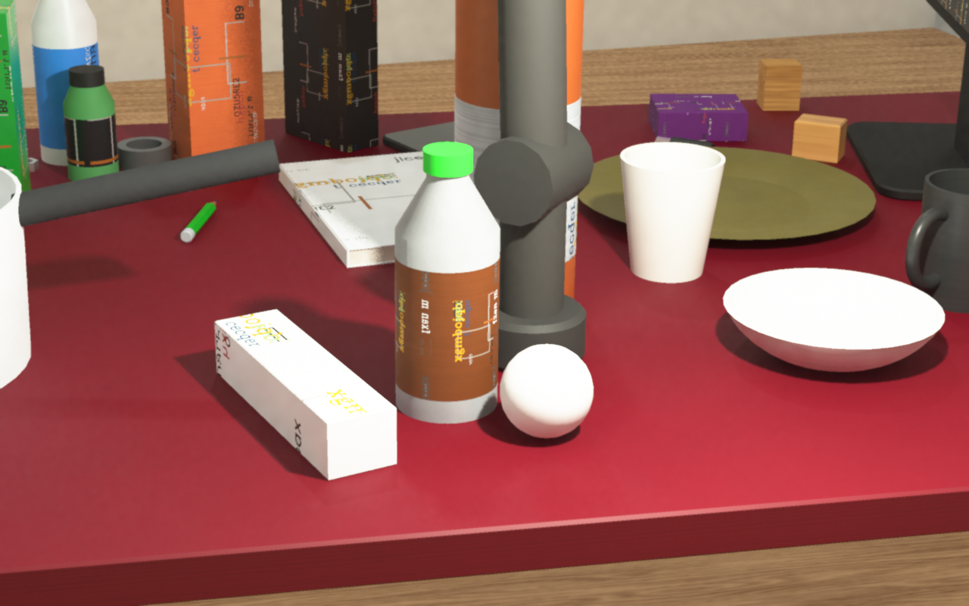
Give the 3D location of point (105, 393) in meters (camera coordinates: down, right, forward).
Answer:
(0.058, -0.242, 1.122)

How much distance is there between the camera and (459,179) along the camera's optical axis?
3.448 feet

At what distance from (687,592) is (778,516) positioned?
136.5cm

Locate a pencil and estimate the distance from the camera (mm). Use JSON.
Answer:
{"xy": [197, 222], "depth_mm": 1407}

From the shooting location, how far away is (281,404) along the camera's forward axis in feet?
3.474

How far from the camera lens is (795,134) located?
161.4 cm

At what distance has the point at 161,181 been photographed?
1.132m

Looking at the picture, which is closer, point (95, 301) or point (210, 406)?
point (210, 406)

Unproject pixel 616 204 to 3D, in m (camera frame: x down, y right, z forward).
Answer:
(-0.082, 0.110, 1.458)

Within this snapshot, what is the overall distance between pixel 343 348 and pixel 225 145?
16.48 inches

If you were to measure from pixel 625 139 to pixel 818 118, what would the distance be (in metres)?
0.183

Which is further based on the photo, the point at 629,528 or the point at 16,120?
the point at 16,120

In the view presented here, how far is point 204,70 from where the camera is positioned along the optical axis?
1.520 meters

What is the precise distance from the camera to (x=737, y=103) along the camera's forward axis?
5.554 feet

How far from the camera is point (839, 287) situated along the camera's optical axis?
124.9 centimetres

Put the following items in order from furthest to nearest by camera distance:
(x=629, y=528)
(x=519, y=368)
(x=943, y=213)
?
(x=943, y=213) → (x=519, y=368) → (x=629, y=528)

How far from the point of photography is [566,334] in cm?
115.1

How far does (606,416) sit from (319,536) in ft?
0.751
